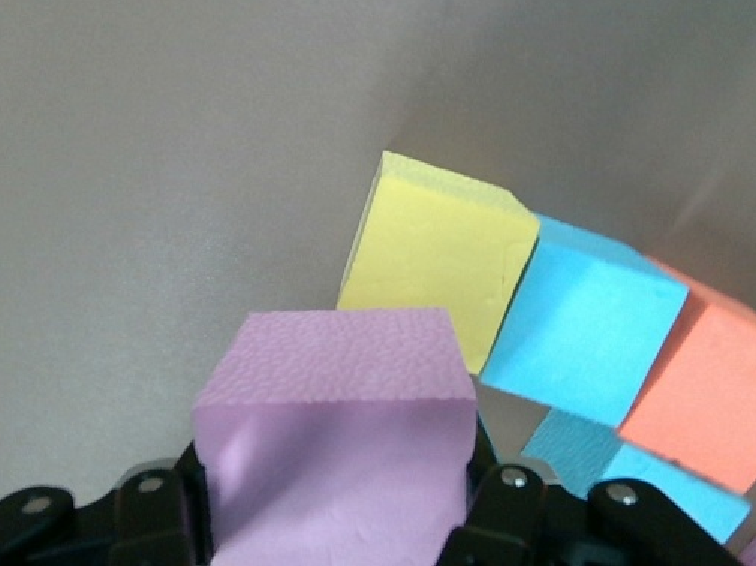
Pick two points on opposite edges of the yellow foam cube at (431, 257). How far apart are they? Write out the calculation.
Real span ~ 5.9 cm
Edge pixels: (361, 227), (514, 292)
Span in the image = sqrt((514 - 361)**2 + (292 - 227)**2) = 166 px
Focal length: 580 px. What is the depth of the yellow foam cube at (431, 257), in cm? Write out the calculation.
Distance from the camera = focal length * real span / span in the image = 580 * 5.9 / 166 = 20.6 cm
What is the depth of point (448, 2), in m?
0.244
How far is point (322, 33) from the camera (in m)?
0.248
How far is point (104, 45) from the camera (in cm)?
25.0
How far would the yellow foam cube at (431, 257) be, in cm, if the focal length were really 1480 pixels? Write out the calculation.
Distance from the camera = focal length * real span / span in the image = 1480 * 5.9 / 166 = 52.6 cm
